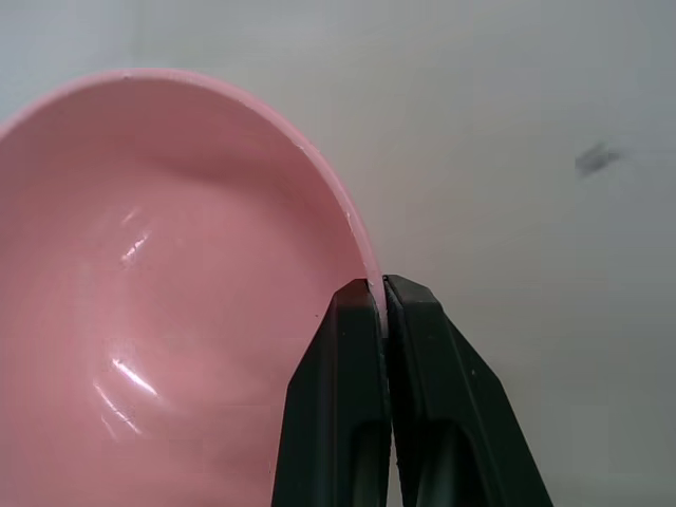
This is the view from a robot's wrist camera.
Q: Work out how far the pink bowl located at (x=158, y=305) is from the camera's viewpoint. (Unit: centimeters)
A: 14.0 centimeters.
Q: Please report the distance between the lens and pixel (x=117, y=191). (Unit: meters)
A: 0.129 meters.
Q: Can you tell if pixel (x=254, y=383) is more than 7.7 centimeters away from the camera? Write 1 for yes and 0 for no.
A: 1
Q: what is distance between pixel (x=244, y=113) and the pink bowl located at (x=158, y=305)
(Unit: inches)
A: 3.0 inches.
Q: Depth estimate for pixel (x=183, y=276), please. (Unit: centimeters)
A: 13.6 centimeters.
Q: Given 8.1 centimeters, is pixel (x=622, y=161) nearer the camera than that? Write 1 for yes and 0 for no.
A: 0
